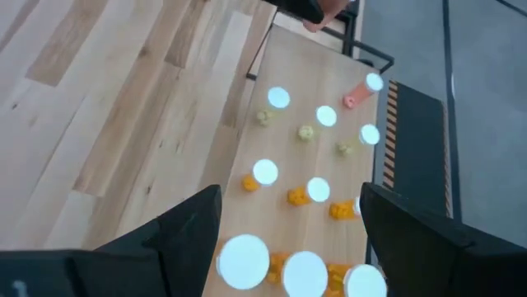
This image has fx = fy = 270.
Please give the three-axis offset from the jaws to the pink bottle.
Answer: right: 13 cm, up: 1 cm and forward: 26 cm
I'd like to know the vertical offset, gripper frame, from my fingers' line to the white cap at pixel (242, 260).
Answer: down: 11 cm
Does the white cap at pixel (242, 260) lie on the left-hand or right-hand side of the gripper?
Answer: left
